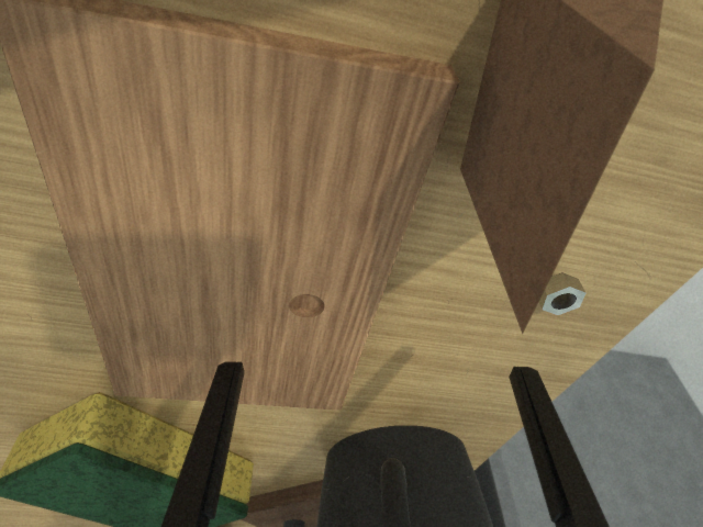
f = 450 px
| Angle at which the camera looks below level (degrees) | 46 degrees |
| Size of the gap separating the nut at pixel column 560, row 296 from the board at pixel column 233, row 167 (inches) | 2.2 inches |
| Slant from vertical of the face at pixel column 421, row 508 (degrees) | 5 degrees |
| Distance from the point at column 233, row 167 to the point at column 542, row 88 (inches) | 2.7 inches |
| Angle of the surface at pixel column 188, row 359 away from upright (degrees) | 90 degrees |
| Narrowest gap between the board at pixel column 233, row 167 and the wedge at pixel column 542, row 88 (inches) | 0.3 inches |
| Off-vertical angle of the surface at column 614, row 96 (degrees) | 0 degrees |
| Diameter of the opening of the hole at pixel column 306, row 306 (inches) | 0.5 inches |
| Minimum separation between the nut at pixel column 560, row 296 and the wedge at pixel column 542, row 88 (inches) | 1.6 inches |
